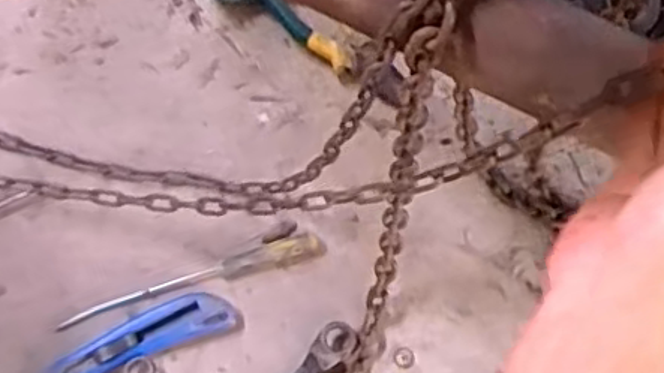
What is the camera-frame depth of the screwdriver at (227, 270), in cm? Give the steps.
Edges: (56, 327), (320, 239)
Real span parallel to the image plane ≈ 23.9 cm
Apparent span = √((320 - 56)² + (327 - 239)²) = 278 px
Focal length ≈ 830 px
Distance from the camera = focal length · real span / apparent span = 830 · 23.9 / 278 = 71.4 cm
